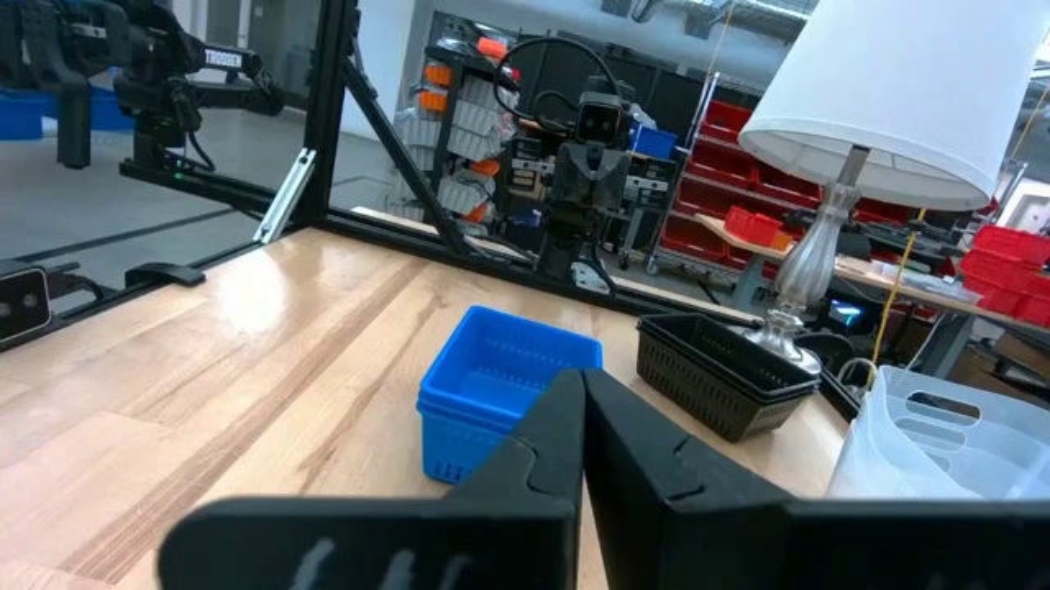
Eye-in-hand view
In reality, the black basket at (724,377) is 15.3 cm wide.
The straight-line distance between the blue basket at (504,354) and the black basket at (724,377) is 19.9 cm.
